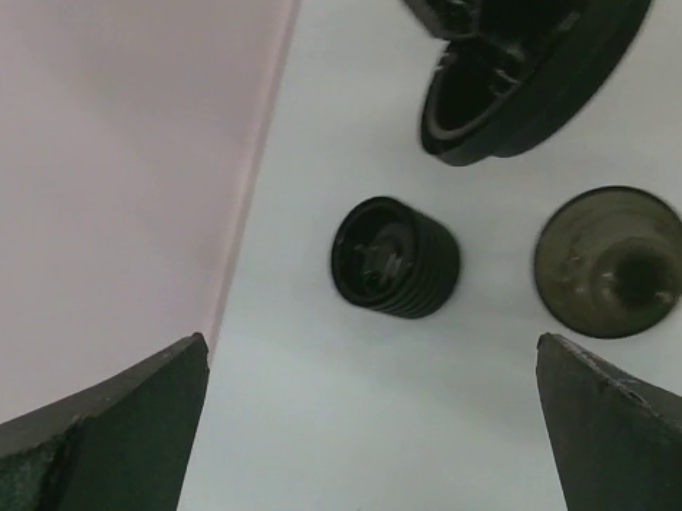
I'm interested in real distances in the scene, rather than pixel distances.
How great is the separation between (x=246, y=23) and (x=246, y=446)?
0.472 metres

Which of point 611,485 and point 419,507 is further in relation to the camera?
point 419,507

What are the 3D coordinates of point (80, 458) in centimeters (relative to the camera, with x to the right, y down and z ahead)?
(-4.0, 3.1, 8.8)

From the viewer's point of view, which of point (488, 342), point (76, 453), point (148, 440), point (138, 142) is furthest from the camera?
point (138, 142)

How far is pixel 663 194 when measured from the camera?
1.262ft

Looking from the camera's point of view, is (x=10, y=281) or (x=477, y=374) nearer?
(x=477, y=374)

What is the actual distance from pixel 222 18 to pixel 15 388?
43.3 cm

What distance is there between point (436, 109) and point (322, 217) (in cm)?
41.4

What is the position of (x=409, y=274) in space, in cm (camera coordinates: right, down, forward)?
(5.1, 1.4, 42.1)

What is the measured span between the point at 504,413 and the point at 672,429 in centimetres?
36.3

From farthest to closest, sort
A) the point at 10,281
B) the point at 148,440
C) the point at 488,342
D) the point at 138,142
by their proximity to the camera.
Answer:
the point at 138,142 > the point at 10,281 > the point at 488,342 > the point at 148,440

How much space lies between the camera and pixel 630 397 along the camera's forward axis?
0.096 metres

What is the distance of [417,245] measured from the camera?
0.421 m

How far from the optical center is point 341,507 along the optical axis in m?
0.500

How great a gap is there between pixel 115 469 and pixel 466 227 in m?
0.412

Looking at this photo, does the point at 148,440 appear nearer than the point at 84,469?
No

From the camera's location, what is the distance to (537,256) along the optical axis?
341 mm

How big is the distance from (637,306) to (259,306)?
0.383 meters

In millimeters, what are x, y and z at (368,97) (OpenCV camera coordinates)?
(29, -160, 583)

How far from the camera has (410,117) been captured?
0.543 metres

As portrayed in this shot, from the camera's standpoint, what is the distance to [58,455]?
8.2 cm

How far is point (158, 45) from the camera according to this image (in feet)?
1.941

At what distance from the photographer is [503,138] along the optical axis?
145mm
